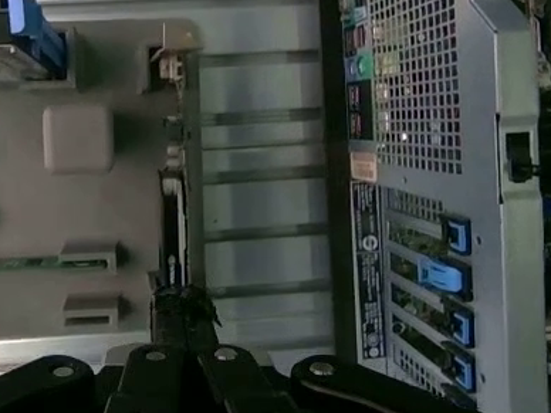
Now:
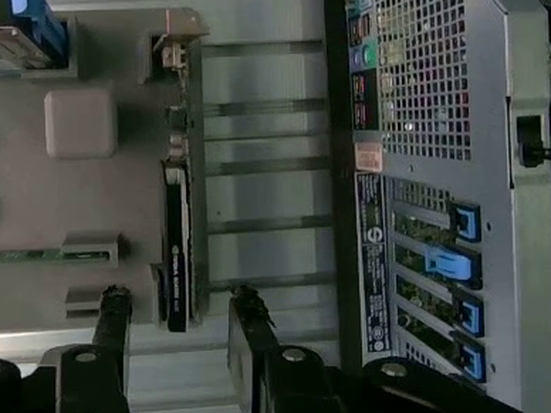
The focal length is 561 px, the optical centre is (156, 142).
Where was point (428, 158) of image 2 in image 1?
[420, 170]
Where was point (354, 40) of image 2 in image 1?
[349, 50]
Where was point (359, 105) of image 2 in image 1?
[355, 115]
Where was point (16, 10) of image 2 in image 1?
[14, 29]
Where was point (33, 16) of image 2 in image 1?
[31, 34]
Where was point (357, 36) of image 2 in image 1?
[352, 46]
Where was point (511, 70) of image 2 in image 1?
[501, 87]
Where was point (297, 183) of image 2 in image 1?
[293, 191]
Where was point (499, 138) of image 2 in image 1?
[489, 153]
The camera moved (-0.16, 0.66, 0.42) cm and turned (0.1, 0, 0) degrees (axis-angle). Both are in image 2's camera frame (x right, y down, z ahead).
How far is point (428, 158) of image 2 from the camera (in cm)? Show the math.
Same point in image 1: (420, 170)
Lens distortion: small
Without the rotation = (420, 170) rotated by (-0.1, 0, 0) degrees = (420, 171)
Shift in y = 171 - 158 = 13 px
Pixels from centre = 171 - 142 = 29 px
Depth = (focal length * move down - pixels from centre * move ahead) / shift = (561 * 0.66 - 29 * 0.42) / 13 = (370.26 - 12.18) / 13 = 358.08 / 13 = 27.5 cm
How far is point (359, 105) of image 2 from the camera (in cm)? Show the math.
Same point in image 1: (355, 115)
Lens distortion: small
Without the rotation = (355, 115) rotated by (-0.1, 0, 0) degrees = (355, 116)
Shift in y = 116 - 105 = 11 px
Pixels from centre = 116 - 142 = -26 px
Depth = (focal length * move down - pixels from centre * move ahead) / shift = (561 * 0.66 - (-26) * 0.42) / 11 = (370.26 - (-10.92)) / 11 = 381.18 / 11 = 34.7 cm
